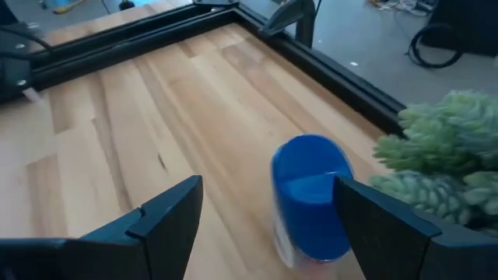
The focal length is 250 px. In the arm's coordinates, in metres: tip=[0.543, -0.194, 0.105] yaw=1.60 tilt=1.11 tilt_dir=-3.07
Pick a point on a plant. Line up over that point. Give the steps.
Plant: at (441, 159)
Where the gripper would land: (273, 261)
Offset right in the image: about 0.080 m
Offset up in the image: about 0.013 m
Image right, in the arm's axes = (cos(yaw), sin(yaw)) = (cos(1.60), sin(1.60)) = (-0.029, 1.000)
Image up, in the arm's axes = (-sin(yaw), cos(yaw)) = (-1.000, -0.029)
Move = offset right * image right + offset up * image up = 0.080 * (-0.029, 1.000) + 0.013 * (-1.000, -0.029) = (-0.015, 0.080) m
Target = tip + move = (0.543, -0.194) + (-0.015, 0.080) = (0.528, -0.114) m
Length of the move = sqrt((-0.015)^2 + 0.080^2) = 0.081 m
Lined up already (within 0.02 m)? 0.081 >= 0.02, so no
